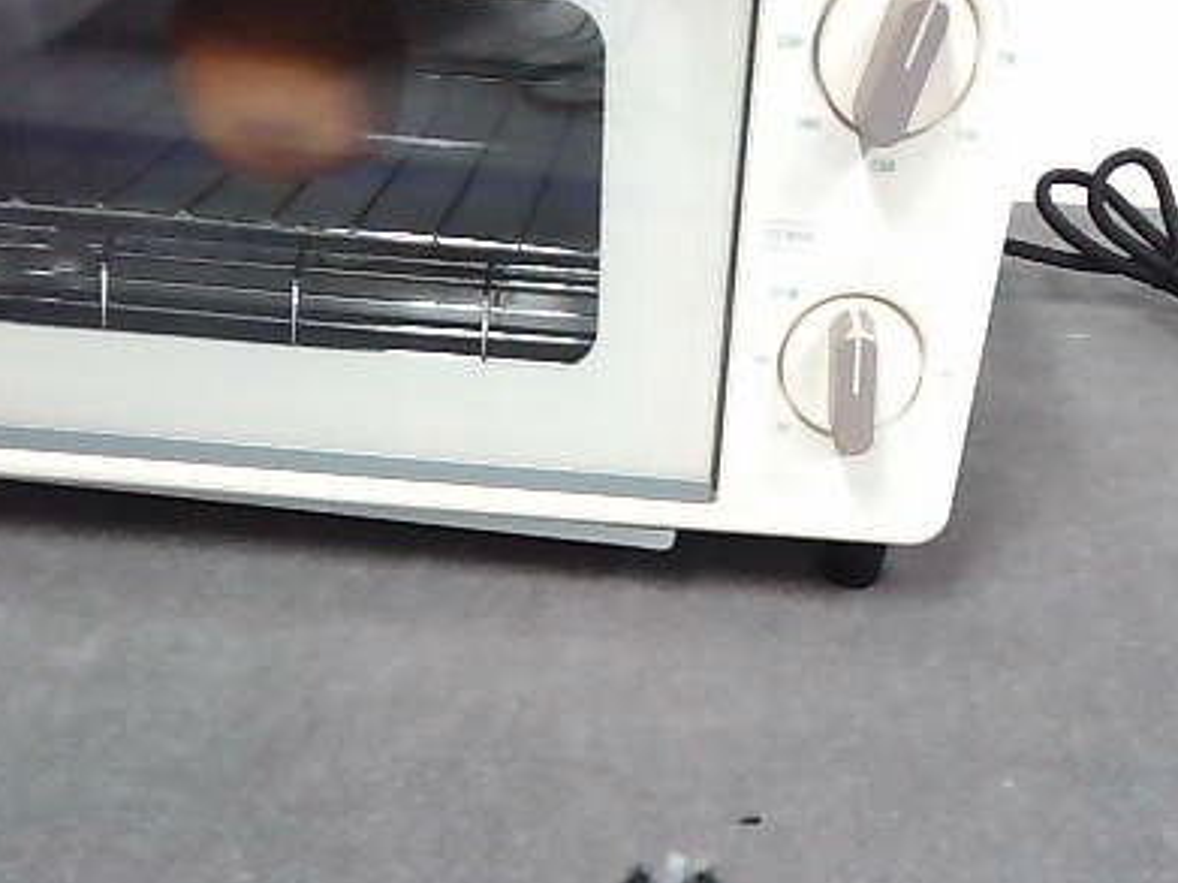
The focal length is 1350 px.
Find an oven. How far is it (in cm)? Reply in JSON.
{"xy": [585, 227], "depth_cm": 33.5}
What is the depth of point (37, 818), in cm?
30.2
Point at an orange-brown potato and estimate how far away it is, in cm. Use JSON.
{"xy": [284, 61], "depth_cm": 31.6}
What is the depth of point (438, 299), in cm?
34.7
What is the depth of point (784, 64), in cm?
30.9
